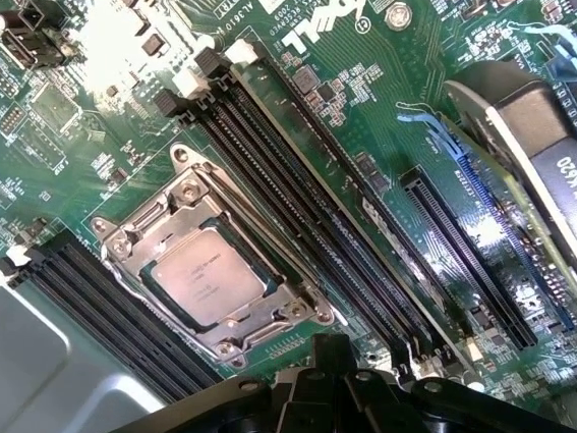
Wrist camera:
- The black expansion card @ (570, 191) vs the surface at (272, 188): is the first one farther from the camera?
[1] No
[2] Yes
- 1
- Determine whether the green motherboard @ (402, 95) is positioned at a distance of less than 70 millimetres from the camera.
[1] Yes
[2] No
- 2
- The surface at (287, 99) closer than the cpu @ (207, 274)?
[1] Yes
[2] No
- 1
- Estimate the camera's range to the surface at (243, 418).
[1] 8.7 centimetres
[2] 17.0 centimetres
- 1
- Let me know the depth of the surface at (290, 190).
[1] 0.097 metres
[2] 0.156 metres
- 2
